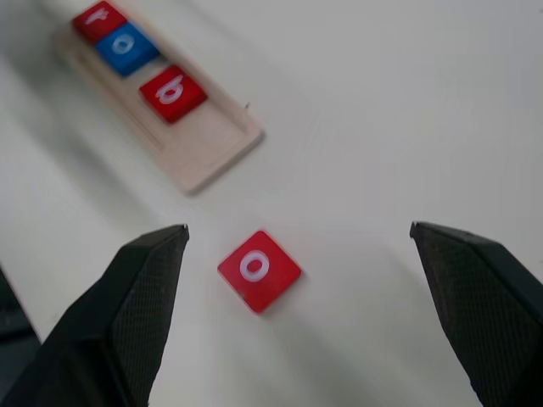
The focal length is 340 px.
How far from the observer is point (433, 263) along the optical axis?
0.302 feet

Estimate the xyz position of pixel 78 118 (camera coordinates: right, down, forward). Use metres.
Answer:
(-0.121, -0.055, 0.213)

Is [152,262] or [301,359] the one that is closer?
[152,262]

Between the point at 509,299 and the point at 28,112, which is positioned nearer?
the point at 509,299

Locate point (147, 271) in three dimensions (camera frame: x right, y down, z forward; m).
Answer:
(-0.026, 0.015, 0.072)

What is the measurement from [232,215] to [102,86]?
12.4cm

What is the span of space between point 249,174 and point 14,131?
0.505 ft

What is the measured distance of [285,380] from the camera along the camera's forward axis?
0.507 feet

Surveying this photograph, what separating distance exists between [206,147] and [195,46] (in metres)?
0.082

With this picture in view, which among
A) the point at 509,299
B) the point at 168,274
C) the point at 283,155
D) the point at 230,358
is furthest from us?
the point at 283,155

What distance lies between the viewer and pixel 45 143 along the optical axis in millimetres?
207

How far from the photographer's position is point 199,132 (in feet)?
0.668

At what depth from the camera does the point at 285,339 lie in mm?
162

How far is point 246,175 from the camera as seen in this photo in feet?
0.646

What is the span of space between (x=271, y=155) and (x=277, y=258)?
6.3 cm

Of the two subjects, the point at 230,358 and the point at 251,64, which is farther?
the point at 251,64

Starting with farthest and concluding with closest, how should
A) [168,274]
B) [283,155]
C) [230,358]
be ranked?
[283,155]
[230,358]
[168,274]

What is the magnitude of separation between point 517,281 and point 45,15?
0.319 m

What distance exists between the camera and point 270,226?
0.184m

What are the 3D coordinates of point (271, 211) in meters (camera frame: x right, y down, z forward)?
(0.002, 0.004, 0.188)

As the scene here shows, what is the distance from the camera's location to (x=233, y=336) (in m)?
0.162

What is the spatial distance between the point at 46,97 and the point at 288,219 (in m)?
0.180

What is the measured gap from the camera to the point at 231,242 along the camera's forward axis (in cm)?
18.1
